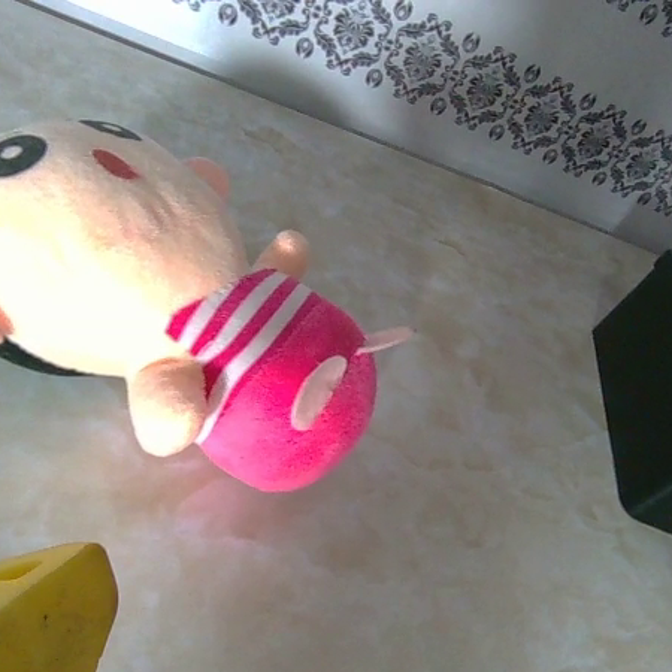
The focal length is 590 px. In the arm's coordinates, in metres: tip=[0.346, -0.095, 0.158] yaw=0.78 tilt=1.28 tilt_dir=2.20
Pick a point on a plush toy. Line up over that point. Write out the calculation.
Plush toy: at (90, 257)
Spot straight below the gripper: below the picture
Gap right in the picture: about -0.083 m
Gap up in the picture: about 0.116 m
Picture right, in the arm's axes = (cos(yaw), sin(yaw)) = (cos(0.78), sin(0.78)) = (0.711, 0.703)
Picture up, in the arm's axes = (-sin(yaw), cos(yaw)) = (-0.703, 0.711)
Move = gap right * picture right + gap up * picture up = -0.083 * (0.711, 0.703) + 0.116 * (-0.703, 0.711) = (-0.141, 0.024) m
Goal = tip + move = (0.346, -0.095) + (-0.141, 0.024) = (0.205, -0.071) m
Distance to move = sqrt((-0.141)^2 + 0.024^2) = 0.143 m
Lined up already (within 0.02 m)? 0.143 >= 0.02, so no
